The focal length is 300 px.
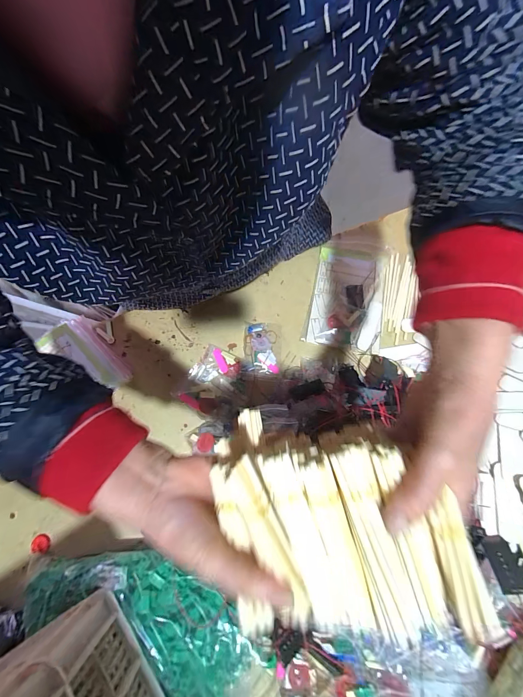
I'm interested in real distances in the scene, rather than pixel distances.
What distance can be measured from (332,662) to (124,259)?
62.2 centimetres

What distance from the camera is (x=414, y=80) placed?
20.6 centimetres

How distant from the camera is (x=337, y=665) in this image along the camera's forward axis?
1.483 ft

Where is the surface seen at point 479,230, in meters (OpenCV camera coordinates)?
(0.166, -0.090, 0.230)

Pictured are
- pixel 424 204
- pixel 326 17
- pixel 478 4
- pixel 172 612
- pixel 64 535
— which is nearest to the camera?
pixel 326 17

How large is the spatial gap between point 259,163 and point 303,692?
685 mm

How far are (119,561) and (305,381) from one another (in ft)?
1.336

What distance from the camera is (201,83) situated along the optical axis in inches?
5.31

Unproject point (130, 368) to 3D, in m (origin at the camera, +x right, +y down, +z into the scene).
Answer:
(-0.249, 0.038, 0.575)

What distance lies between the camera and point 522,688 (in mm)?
402

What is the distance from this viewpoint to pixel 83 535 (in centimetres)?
51.2

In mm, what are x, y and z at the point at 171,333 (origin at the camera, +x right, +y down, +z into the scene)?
(-178, -31, 598)

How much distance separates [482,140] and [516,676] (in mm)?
670

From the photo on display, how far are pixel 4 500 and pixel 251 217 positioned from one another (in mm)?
630

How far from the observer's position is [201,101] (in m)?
0.140

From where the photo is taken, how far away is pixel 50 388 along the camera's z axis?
229 mm

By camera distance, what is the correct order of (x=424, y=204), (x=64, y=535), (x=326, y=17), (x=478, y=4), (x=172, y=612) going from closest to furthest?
(x=326, y=17) → (x=478, y=4) → (x=424, y=204) → (x=172, y=612) → (x=64, y=535)

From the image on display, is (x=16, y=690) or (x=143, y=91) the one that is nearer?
(x=143, y=91)

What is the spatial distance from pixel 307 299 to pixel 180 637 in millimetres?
573

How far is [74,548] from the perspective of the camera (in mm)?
499

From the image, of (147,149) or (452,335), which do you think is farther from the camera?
(452,335)

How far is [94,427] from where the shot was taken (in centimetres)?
22.8

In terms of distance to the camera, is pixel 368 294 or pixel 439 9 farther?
pixel 368 294
